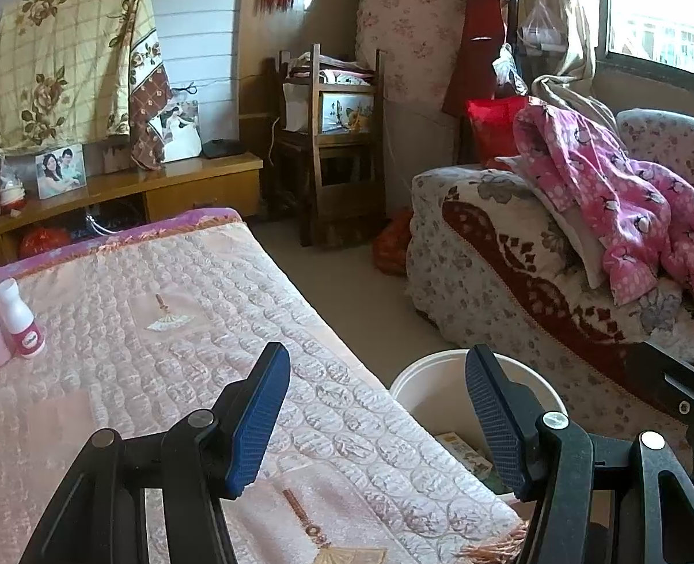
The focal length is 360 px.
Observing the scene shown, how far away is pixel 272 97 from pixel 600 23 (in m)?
1.73

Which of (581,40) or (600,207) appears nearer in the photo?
(600,207)

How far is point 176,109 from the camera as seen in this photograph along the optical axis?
4.665 feet

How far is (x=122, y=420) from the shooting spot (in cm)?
30.2

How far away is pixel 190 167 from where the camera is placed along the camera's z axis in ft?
4.59

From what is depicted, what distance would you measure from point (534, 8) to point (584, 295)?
4.346 feet

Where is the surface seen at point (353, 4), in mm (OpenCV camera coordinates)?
(2, -1581, 1577)

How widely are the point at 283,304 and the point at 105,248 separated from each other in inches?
18.06

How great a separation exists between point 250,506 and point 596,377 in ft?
2.20

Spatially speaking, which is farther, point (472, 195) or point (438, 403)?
point (472, 195)

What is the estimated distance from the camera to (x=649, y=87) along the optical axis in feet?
2.85

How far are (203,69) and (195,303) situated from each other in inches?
57.90

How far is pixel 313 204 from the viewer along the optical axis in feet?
4.96

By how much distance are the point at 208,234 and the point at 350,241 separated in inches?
38.87

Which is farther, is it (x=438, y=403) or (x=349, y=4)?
(x=349, y=4)

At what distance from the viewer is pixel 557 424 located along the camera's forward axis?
0.07 m

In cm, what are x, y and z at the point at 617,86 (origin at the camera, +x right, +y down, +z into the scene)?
(111.6, -81.4, 98.9)

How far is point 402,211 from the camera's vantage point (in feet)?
5.02

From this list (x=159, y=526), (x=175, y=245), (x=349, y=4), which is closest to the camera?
(x=159, y=526)

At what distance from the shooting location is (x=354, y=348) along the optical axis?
1.07m

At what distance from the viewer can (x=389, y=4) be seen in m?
1.32

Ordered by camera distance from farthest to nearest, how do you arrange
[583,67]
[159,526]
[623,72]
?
[583,67] → [623,72] → [159,526]

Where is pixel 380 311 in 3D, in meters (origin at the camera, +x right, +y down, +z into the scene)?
(0.116, 0.105, 1.235)
